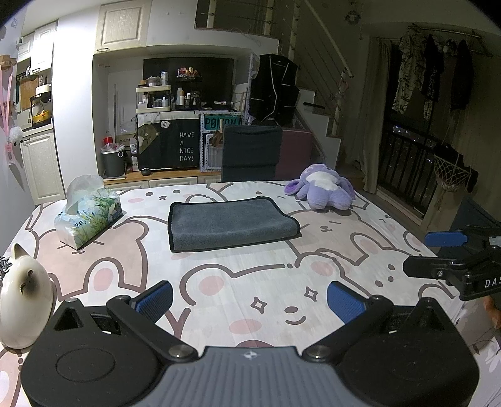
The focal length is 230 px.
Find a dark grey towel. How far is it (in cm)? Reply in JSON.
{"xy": [207, 225], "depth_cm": 54.1}
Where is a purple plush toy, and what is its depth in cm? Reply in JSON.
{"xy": [321, 182], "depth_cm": 69.3}
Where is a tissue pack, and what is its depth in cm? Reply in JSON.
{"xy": [93, 207], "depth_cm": 45.4}
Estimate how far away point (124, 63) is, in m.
1.680
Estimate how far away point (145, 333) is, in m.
0.067
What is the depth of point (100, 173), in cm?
188.1
